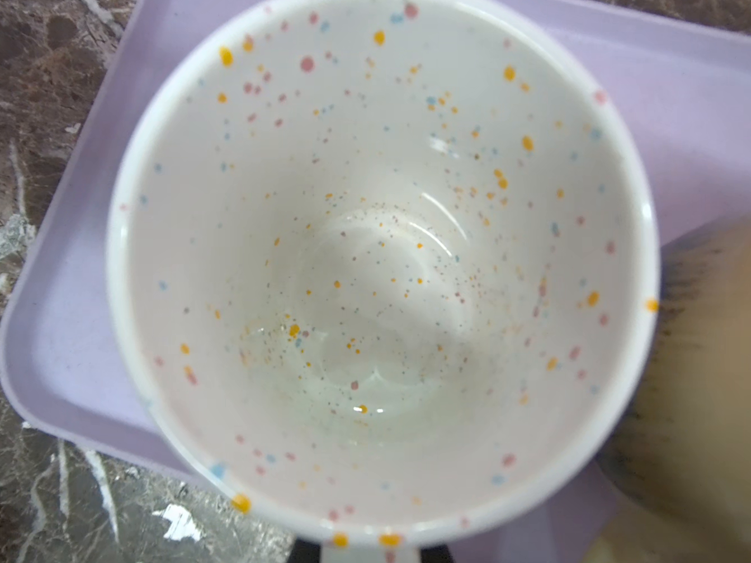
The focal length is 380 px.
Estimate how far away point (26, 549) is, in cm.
14.6
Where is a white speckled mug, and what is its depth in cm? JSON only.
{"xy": [377, 263], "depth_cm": 13.5}
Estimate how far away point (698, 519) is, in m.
0.08
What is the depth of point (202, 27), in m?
0.18
